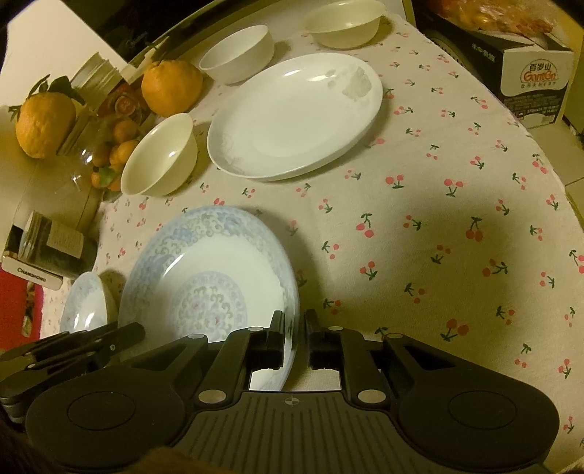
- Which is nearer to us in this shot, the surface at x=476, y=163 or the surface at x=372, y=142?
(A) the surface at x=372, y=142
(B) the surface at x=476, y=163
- (B) the surface at x=476, y=163
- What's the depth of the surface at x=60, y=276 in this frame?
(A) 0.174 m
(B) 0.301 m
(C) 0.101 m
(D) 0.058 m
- (B) 0.301 m
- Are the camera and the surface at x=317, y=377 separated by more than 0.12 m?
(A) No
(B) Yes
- (B) Yes
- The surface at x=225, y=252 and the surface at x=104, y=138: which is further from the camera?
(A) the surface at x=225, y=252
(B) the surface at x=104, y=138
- (B) the surface at x=104, y=138
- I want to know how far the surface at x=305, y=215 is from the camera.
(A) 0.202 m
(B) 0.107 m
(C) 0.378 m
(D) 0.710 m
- (A) 0.202 m
